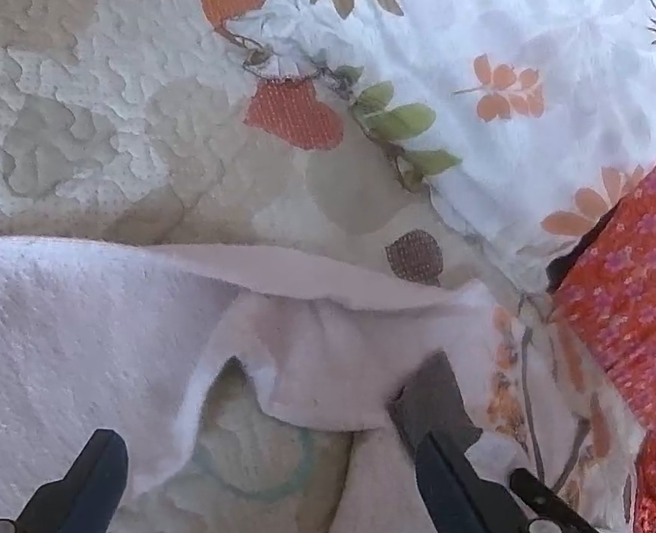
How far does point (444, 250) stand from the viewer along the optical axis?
0.417m

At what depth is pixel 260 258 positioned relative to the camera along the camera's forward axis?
268 millimetres

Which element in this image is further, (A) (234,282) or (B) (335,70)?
(B) (335,70)

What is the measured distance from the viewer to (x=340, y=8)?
1.210 feet

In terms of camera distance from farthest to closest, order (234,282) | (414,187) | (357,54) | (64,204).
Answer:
(414,187)
(357,54)
(234,282)
(64,204)

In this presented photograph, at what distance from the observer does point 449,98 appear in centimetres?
38.7

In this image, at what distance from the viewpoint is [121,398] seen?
0.595ft

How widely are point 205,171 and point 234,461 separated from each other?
166 mm

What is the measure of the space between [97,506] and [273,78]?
1.089 ft

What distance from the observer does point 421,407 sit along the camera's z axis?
30.7cm

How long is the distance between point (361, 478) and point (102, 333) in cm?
16.7

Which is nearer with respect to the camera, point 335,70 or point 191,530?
point 191,530

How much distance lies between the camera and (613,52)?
35.4 centimetres

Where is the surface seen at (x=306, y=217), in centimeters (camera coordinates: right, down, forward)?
(-1.4, -3.3, 31.7)

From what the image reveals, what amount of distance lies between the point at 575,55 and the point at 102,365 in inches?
17.68

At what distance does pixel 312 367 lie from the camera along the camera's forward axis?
268mm

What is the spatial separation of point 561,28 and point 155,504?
47.4 cm

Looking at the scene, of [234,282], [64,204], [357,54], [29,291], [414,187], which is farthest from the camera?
[414,187]

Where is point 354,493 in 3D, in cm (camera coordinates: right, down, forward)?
(1.8, 12.9, 24.6)

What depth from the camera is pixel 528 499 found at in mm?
267

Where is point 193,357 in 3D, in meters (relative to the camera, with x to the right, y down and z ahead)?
(-0.065, 0.044, 0.218)

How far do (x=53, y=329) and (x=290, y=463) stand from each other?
0.137 metres
